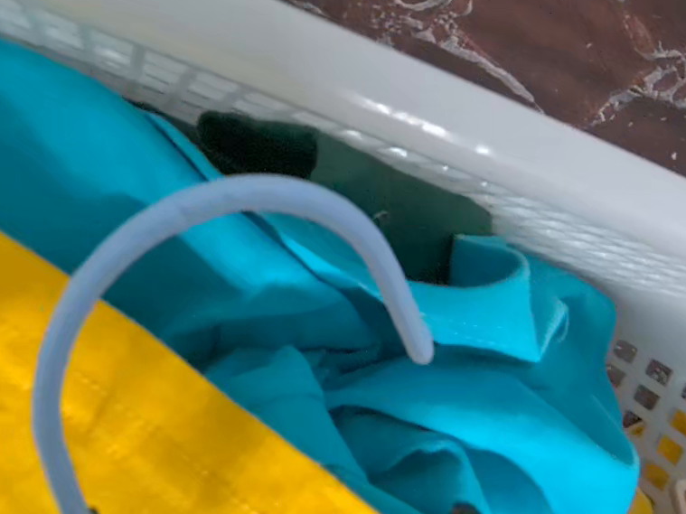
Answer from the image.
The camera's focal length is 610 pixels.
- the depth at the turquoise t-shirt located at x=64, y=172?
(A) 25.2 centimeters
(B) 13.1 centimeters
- B
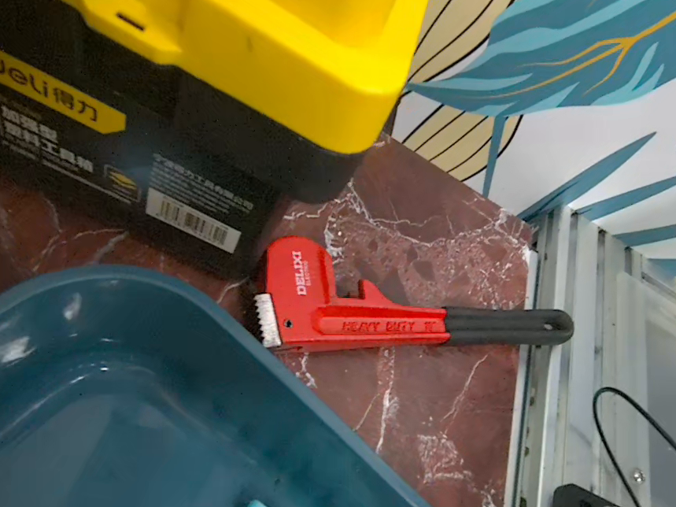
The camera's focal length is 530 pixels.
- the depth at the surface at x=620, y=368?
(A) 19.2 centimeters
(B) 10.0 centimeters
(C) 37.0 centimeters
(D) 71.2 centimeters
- C
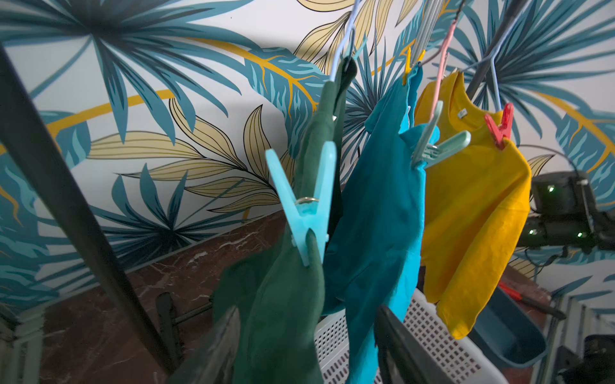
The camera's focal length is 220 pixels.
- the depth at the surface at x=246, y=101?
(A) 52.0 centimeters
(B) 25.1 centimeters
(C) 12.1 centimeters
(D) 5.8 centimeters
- A
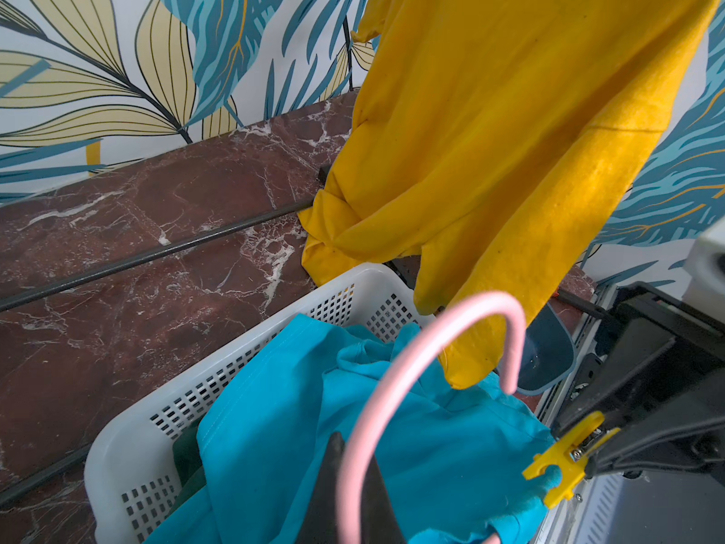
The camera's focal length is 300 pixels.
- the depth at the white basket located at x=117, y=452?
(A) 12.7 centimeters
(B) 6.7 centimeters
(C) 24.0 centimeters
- C
